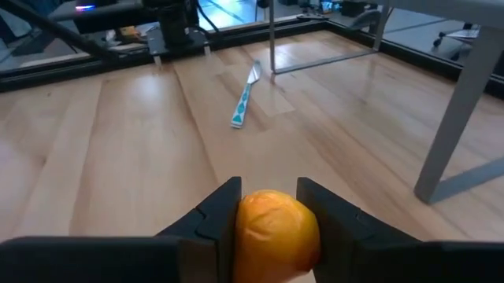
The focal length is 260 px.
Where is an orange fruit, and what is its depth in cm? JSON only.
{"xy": [275, 228], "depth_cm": 7.4}
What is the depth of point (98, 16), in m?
0.77
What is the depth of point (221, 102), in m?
0.38
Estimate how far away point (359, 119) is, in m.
0.32
